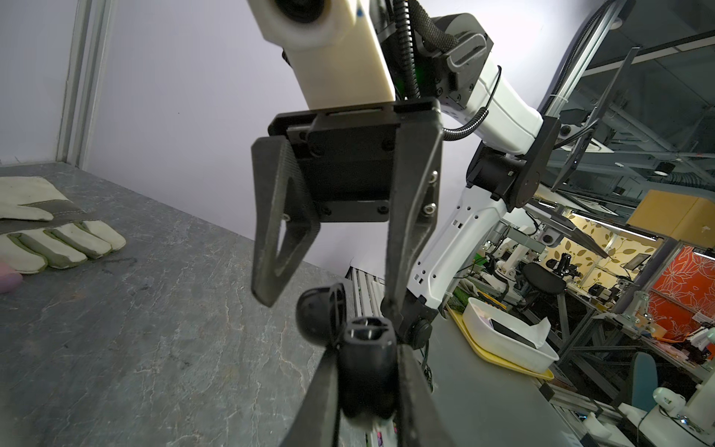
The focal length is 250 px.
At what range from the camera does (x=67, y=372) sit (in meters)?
0.25

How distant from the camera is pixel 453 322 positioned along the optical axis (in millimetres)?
735

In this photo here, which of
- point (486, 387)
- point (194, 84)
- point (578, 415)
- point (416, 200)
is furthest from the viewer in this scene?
point (578, 415)

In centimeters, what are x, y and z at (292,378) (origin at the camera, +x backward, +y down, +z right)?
(-34.9, 20.6, -9.5)

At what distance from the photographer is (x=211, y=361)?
0.32 m

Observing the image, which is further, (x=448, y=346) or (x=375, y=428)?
(x=448, y=346)

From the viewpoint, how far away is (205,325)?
36.0 centimetres

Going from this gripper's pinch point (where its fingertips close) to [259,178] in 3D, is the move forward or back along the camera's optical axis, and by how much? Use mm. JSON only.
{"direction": "forward", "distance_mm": 32}

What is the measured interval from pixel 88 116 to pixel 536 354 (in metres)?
1.21

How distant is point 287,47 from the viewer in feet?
0.33

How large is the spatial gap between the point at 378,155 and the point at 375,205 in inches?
1.04

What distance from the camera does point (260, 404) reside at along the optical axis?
0.30 m

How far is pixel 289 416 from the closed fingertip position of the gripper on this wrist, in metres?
0.28

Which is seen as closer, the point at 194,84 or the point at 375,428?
the point at 375,428

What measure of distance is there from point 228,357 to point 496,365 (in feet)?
2.05

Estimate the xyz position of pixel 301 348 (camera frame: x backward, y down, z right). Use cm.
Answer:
(-40.1, 19.1, -9.5)

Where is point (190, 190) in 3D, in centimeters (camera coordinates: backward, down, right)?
(-64.6, -7.2, -43.9)

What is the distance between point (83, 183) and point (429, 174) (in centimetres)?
72.9

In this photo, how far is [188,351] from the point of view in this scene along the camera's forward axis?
0.32 meters

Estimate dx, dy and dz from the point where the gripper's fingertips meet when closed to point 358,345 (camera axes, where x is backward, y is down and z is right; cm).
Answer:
(2.4, -1.7, -0.1)

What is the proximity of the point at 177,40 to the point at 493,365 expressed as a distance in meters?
1.04

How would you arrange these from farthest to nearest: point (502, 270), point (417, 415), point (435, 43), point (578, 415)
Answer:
point (502, 270)
point (578, 415)
point (435, 43)
point (417, 415)

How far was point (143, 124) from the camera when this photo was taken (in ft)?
1.97

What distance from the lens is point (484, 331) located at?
0.65 m

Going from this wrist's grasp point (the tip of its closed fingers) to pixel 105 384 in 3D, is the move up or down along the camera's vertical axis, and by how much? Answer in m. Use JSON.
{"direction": "down", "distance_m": 0.103}

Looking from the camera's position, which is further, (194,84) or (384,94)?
(194,84)

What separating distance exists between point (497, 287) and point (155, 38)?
1441mm
